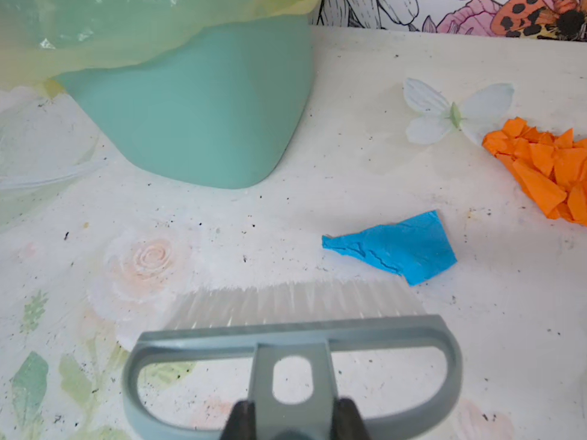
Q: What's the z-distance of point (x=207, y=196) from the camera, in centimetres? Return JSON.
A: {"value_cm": 38.9}
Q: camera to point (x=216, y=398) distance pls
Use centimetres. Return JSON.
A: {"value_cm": 30.1}
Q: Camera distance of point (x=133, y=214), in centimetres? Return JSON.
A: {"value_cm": 39.5}
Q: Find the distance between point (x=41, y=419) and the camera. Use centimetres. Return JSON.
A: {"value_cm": 31.7}
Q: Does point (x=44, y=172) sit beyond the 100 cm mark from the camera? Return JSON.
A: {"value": false}
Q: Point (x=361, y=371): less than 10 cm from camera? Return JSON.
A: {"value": false}
